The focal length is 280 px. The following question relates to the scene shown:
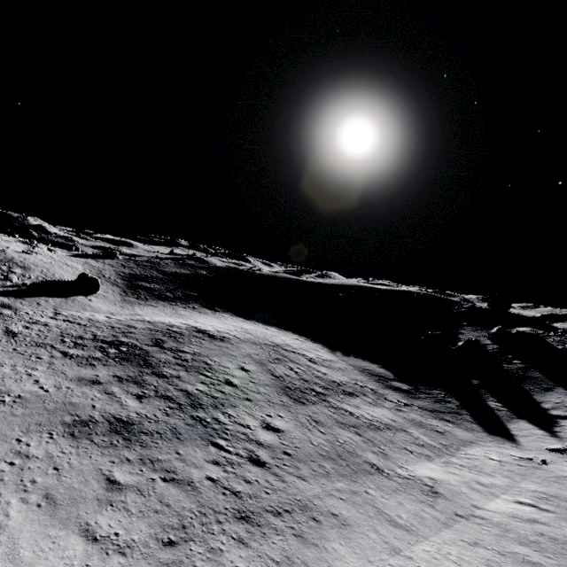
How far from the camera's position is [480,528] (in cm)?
1217

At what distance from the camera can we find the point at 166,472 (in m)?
12.3

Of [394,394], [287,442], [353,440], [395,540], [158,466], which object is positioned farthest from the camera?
[394,394]

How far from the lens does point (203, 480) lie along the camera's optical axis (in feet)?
40.4

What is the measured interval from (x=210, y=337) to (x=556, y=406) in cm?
3158

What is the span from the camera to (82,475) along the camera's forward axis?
11312mm

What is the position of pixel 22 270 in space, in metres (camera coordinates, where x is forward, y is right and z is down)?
(37.28, -34.31, -1.69)

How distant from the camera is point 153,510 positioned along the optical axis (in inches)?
411

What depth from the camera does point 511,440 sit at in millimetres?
19703

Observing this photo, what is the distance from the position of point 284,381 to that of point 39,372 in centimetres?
1692

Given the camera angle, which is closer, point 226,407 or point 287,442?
point 287,442

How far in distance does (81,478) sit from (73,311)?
2663 cm

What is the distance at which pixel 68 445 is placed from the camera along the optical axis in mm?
12727

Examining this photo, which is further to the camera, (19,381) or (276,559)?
(19,381)

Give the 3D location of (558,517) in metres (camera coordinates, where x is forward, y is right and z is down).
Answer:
(12.79, 12.41, 10.57)

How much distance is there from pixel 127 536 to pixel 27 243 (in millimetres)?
55304

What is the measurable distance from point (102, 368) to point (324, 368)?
19.5 m

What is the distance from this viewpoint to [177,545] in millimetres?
9352

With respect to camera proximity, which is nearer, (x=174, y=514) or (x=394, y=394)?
(x=174, y=514)

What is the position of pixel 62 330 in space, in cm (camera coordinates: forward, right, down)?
(2564, -1999, 421)

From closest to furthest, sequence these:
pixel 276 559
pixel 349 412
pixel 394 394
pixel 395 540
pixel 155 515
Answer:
pixel 276 559, pixel 155 515, pixel 395 540, pixel 349 412, pixel 394 394

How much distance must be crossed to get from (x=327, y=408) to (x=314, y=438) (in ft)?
13.6

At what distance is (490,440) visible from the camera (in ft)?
65.7
